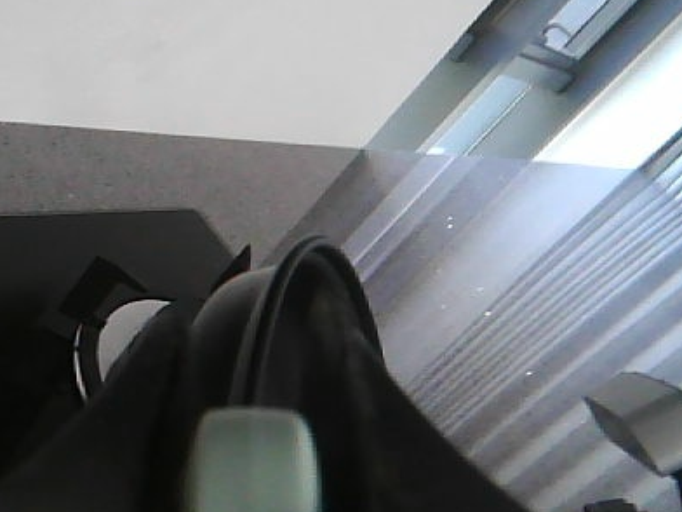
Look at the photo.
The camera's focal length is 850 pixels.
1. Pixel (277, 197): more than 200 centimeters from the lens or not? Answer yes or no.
No
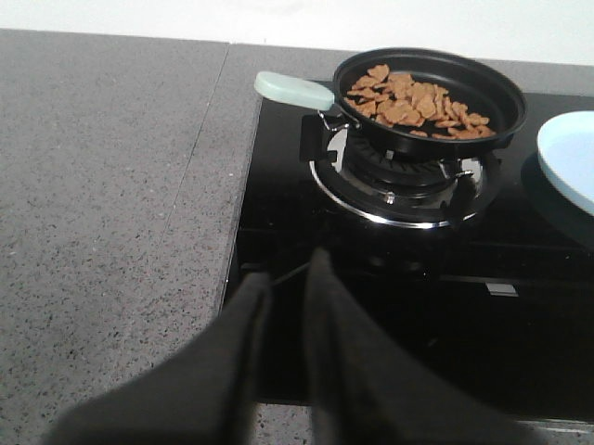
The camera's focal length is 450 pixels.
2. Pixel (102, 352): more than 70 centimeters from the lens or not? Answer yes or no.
No
